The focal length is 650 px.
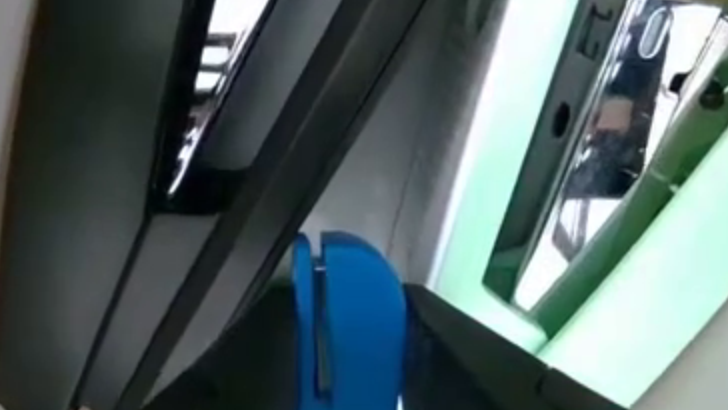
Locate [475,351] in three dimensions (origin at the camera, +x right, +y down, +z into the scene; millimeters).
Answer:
(13, 18, 82)

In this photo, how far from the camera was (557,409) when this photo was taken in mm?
68

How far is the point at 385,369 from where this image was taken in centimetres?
8.8

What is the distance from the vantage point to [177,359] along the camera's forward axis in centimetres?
10.6

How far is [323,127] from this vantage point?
0.297 ft

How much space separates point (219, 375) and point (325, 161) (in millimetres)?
35

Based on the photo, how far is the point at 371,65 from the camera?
0.288 feet

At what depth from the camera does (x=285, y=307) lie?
0.095m

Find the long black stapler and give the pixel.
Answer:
(219, 67)

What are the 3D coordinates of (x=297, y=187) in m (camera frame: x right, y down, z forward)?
(-0.010, -0.003, 0.094)

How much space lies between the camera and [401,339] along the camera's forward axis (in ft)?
0.294

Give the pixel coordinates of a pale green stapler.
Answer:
[679, 171]

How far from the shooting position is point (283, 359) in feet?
0.264
